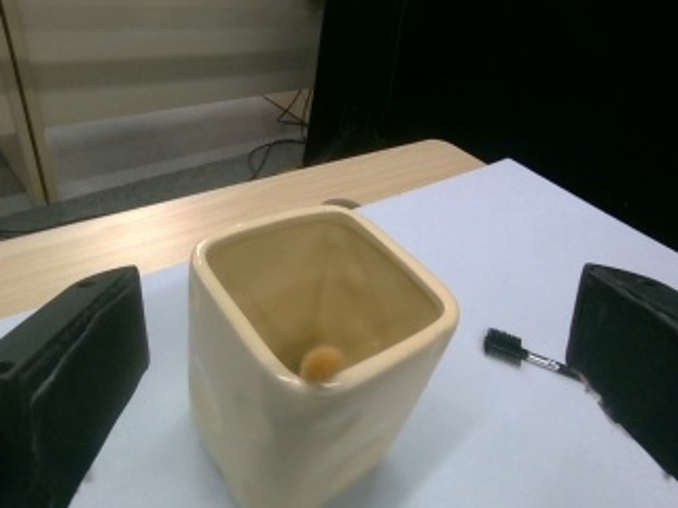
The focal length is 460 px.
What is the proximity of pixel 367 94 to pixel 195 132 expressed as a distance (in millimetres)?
717

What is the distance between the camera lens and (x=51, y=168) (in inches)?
49.93

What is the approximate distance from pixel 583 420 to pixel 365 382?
0.21 metres

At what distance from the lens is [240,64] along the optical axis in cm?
152.5

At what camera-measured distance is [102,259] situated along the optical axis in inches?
12.83

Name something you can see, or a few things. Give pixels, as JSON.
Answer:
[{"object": "cup", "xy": [316, 358]}]

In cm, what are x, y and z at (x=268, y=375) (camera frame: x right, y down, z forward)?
(-2.1, 3.6, 13.4)

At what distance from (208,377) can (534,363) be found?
22.9 cm

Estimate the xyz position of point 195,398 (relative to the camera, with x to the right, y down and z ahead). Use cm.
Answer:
(-6.4, 6.5, 20.0)

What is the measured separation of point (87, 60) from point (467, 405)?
4.340 feet

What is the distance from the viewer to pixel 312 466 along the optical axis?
0.16m

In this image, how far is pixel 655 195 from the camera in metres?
0.99

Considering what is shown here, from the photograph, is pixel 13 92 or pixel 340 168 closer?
pixel 340 168

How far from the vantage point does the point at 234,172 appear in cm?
172.0

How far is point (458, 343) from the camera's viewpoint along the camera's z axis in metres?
0.31

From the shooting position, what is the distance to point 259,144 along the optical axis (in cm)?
192.0

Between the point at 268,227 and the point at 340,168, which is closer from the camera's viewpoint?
the point at 268,227

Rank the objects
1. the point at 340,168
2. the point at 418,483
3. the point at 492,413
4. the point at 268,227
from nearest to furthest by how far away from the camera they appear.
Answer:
the point at 268,227 → the point at 418,483 → the point at 492,413 → the point at 340,168
